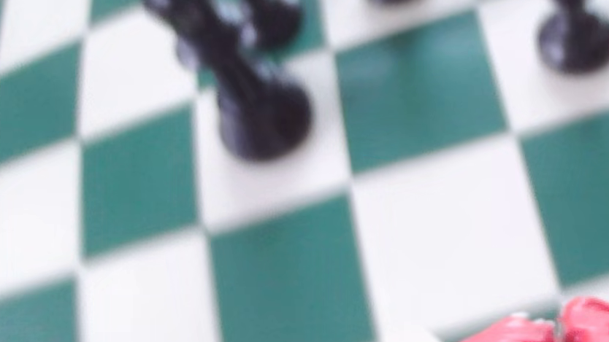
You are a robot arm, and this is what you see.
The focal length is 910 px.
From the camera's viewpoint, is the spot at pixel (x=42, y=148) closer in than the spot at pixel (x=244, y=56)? no
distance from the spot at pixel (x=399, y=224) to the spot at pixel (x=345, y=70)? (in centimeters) 4.4
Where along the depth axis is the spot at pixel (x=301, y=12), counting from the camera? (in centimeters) 22.9
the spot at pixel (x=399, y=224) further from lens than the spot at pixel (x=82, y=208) no
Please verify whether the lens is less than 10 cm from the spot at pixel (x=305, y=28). no
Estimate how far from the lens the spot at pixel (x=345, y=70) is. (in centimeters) 21.7
